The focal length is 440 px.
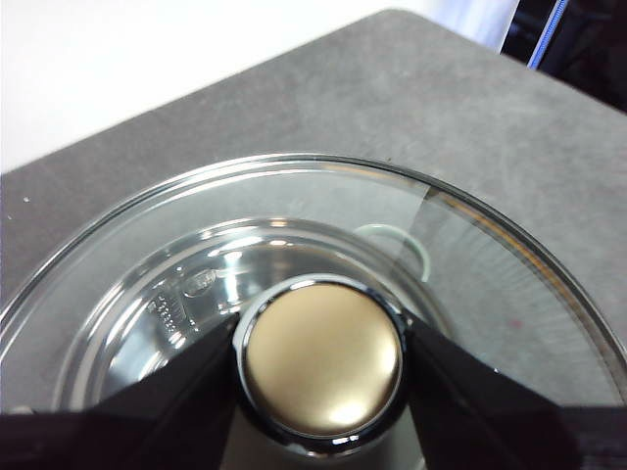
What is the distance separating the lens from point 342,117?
63.8cm

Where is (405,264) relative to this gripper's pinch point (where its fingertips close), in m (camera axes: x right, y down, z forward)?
(0.038, -0.014, 0.066)

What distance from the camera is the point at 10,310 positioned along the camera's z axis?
0.158 m

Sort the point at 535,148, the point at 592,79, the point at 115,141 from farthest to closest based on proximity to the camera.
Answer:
the point at 592,79 → the point at 535,148 → the point at 115,141

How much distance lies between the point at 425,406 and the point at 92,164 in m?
0.553

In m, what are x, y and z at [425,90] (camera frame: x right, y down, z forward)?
(0.163, -0.226, 0.693)

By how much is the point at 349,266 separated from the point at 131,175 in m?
0.428

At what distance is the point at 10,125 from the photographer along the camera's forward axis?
1.660 ft

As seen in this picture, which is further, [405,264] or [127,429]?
[405,264]

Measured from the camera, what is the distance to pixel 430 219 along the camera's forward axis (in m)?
0.199

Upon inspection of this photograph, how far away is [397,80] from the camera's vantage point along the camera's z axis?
2.311 feet

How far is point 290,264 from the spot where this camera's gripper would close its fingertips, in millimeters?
65

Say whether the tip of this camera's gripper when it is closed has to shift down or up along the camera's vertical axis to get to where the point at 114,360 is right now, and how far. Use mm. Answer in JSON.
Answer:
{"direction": "down", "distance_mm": 20}

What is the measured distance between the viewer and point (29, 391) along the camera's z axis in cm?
15.1

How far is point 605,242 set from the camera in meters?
0.525

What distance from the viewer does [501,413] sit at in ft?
0.245

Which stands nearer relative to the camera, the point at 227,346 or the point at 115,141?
the point at 227,346

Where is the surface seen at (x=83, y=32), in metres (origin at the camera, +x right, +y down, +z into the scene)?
(-0.266, -0.228, 0.502)

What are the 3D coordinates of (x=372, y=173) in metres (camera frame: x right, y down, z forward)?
(0.024, -0.029, 0.207)

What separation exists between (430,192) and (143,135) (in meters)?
0.491

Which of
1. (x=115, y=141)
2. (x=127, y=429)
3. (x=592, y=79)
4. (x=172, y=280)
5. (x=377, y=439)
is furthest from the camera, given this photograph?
(x=592, y=79)

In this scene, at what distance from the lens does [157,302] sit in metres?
0.178

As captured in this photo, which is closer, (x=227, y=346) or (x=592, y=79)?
(x=227, y=346)

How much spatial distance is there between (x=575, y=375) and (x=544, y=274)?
0.039 metres

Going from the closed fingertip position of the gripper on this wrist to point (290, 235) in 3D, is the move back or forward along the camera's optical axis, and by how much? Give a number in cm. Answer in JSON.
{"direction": "forward", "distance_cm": 6.6}

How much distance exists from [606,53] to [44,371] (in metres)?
1.497

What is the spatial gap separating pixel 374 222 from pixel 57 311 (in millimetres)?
132
